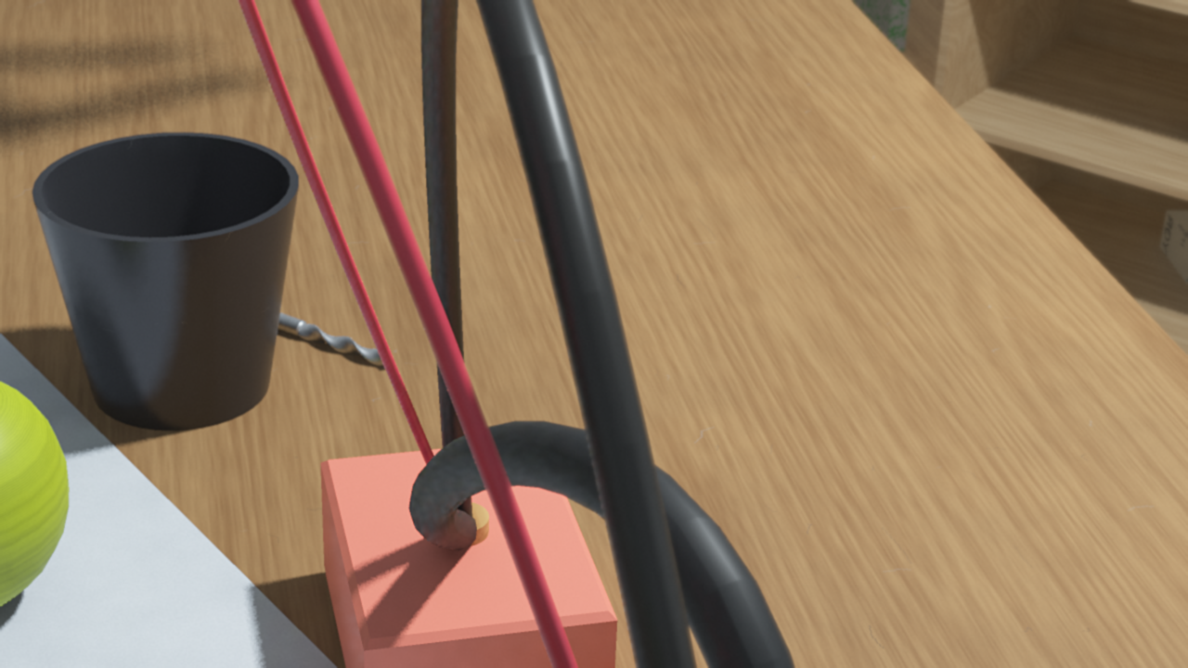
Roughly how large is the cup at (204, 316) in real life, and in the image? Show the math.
True span: about 10.5 cm
Edges: (149, 134), (235, 418)
Span in pixels = sqrt((235 - 149)^2 + (418 - 134)^2) = 297 px
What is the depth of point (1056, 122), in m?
1.792
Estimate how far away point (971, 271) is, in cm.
81.3
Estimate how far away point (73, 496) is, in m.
0.649
